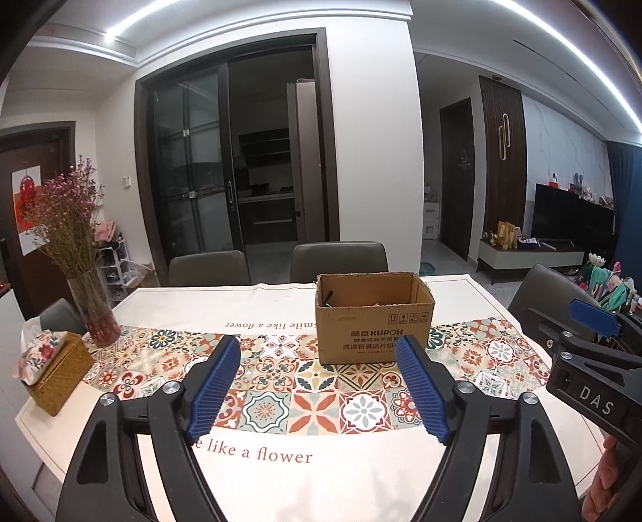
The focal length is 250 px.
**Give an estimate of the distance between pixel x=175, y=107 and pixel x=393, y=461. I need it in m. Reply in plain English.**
The distance from pixel x=175, y=107 to pixel x=393, y=461 is 2.299 metres.

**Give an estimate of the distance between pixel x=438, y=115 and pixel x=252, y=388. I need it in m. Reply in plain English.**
The distance from pixel x=438, y=115 to pixel x=252, y=388 is 4.123 metres.

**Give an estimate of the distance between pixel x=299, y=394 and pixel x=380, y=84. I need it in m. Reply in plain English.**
The distance from pixel x=299, y=394 to pixel x=380, y=84 is 1.720 metres.

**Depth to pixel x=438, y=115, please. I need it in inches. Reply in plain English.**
The estimated depth of pixel x=438, y=115 from the camera is 114.0 inches.

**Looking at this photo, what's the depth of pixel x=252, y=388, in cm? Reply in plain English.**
The camera sees pixel x=252, y=388 at a depth of 46.0 centimetres.

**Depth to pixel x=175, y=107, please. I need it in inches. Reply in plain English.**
The distance between the lens and pixel x=175, y=107 is 54.1 inches.

